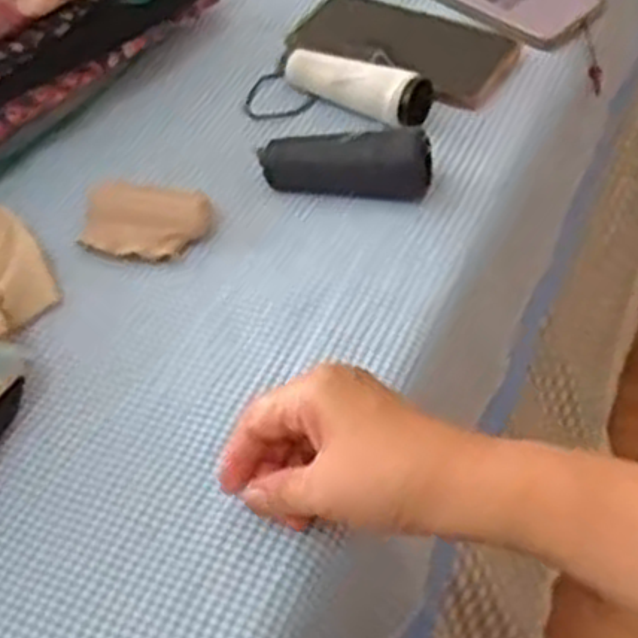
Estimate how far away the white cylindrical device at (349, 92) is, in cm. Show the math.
Edge pixels: (282, 71), (432, 105)
True size ≈ 10.8 cm
Size in pixels = sqrt((432 - 282)^2 + (105 - 71)^2) = 154 px
Focal length ≈ 1070 px
Depth = focal length * true size / size in pixels = 1070 * 10.8 / 154 = 75.0 cm
